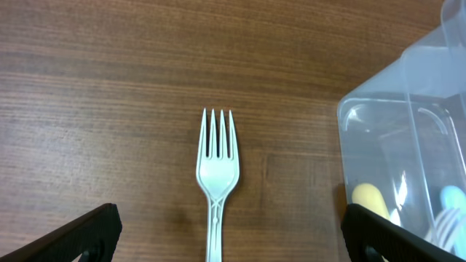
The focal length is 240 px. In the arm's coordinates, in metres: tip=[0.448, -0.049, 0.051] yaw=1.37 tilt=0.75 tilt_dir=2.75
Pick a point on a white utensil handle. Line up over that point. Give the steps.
White utensil handle: at (215, 204)
Where the gripper would land: (215, 209)
Offset right in the picture ~ 0.000 m
Offset up in the picture ~ 0.002 m
Picture right, in the arm's axes = (cos(yaw), sin(yaw)) = (cos(1.37), sin(1.37)) = (0.199, 0.980)
Picture up, in the arm's axes = (-sin(yaw), cos(yaw)) = (-0.980, 0.199)
Move = offset right * picture right + offset up * picture up = 0.000 * (0.199, 0.980) + 0.002 * (-0.980, 0.199) = (-0.002, 0.000) m
Target = tip + move = (0.448, -0.049) + (-0.002, 0.000) = (0.446, -0.049) m
Length of the move = sqrt((-0.002)**2 + 0.000**2) = 0.002 m
Lined up before moving (within 0.02 m)? 0.002 < 0.02, so yes
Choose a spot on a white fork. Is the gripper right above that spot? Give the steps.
White fork: at (217, 169)
Where the gripper would land: (215, 209)
Offset right in the picture ~ 0.000 m
Offset up in the picture ~ 0.025 m
Picture right, in the arm's axes = (cos(yaw), sin(yaw)) = (cos(1.37), sin(1.37)) = (0.199, 0.980)
Picture up, in the arm's axes = (-sin(yaw), cos(yaw)) = (-0.980, 0.199)
Move = offset right * picture right + offset up * picture up = 0.000 * (0.199, 0.980) + 0.025 * (-0.980, 0.199) = (-0.025, 0.005) m
Target = tip + move = (0.448, -0.049) + (-0.025, 0.005) = (0.423, -0.044) m
Length of the move = sqrt((-0.025)**2 + 0.005**2) = 0.025 m
Lined up (within 0.02 m)? 0.025 >= 0.02, so no
